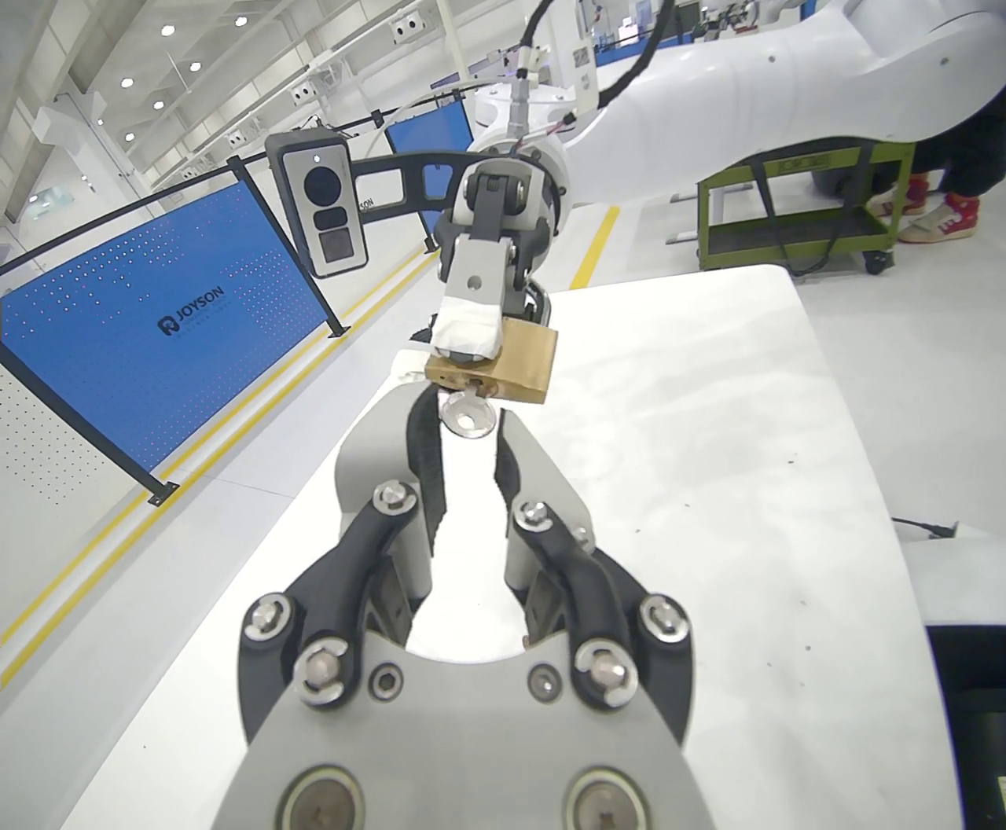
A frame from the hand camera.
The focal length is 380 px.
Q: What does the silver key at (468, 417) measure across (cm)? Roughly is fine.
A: 2 centimetres
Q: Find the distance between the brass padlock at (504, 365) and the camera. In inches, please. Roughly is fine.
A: 5 inches
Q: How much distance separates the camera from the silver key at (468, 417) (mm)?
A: 130 millimetres
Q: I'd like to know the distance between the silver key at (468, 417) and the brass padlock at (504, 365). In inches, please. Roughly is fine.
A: 1 inch
